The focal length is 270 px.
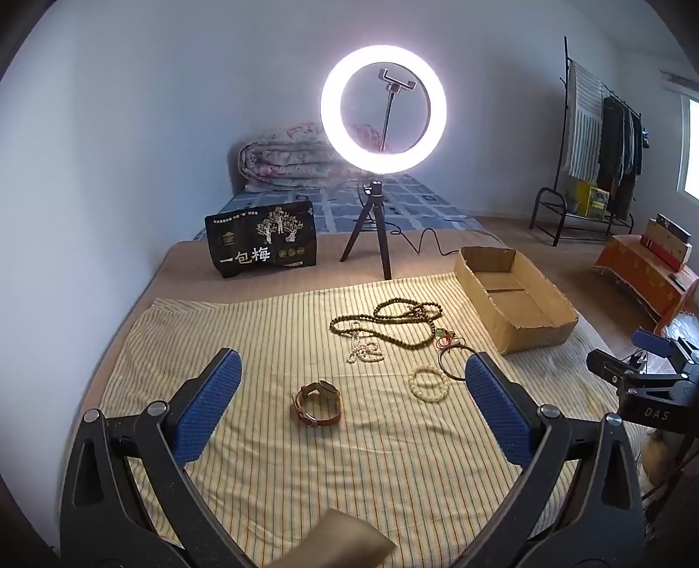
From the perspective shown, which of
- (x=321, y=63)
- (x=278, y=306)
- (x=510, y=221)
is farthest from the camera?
(x=510, y=221)

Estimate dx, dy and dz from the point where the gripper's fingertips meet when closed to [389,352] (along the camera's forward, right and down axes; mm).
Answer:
(259, 59, 79)

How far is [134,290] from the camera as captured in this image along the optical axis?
18.29 inches

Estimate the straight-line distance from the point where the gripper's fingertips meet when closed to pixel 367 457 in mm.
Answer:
207

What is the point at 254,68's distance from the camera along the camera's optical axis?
126.6 cm

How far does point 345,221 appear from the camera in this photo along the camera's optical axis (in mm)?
894

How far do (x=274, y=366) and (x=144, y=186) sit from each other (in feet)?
1.776

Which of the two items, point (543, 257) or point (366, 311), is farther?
point (543, 257)

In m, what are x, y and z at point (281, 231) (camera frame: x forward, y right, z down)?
(0.556, -0.147, -0.096)

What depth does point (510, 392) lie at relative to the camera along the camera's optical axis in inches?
2.87

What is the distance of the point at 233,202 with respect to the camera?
3.706 feet

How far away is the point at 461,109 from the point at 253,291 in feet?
6.180

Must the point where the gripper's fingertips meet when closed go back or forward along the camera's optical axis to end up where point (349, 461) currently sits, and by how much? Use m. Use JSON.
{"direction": "forward", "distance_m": 0.117}

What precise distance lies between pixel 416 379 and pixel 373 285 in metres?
0.229

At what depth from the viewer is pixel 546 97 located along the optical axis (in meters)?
1.428

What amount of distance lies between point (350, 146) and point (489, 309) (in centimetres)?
36.9

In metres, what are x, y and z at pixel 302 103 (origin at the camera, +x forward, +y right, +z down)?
(1.431, -0.299, -1.090)

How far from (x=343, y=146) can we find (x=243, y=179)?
1084 millimetres

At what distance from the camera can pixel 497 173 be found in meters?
1.820

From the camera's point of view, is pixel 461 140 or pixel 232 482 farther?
pixel 461 140

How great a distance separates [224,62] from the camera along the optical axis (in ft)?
2.719

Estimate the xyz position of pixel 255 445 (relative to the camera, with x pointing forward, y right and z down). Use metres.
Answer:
(0.255, -0.111, 0.197)

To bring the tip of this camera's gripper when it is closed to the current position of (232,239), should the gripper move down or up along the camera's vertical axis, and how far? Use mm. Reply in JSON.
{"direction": "up", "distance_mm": 112}

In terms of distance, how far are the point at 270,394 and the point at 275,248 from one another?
32.4cm

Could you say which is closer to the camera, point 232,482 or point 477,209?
point 232,482

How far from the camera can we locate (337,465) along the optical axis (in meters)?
0.242

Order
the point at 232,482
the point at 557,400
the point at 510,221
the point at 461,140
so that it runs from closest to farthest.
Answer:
the point at 232,482 < the point at 557,400 < the point at 461,140 < the point at 510,221
